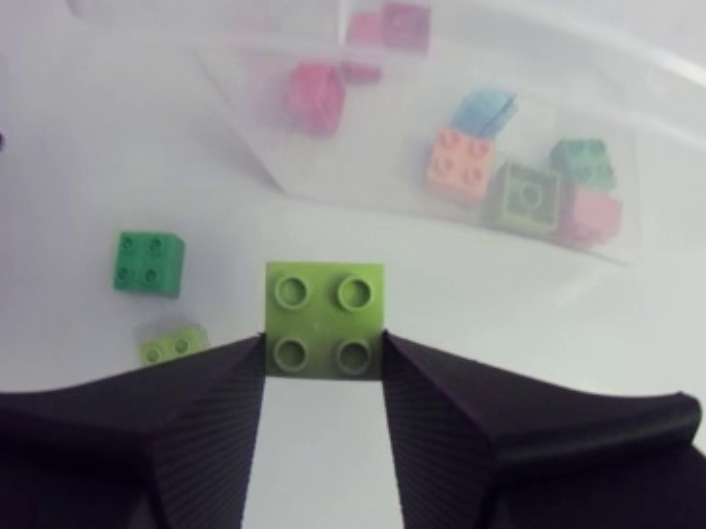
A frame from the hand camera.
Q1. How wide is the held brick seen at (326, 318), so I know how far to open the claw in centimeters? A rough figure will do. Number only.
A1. 3

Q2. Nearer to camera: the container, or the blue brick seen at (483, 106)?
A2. container

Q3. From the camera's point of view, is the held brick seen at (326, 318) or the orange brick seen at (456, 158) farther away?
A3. orange brick

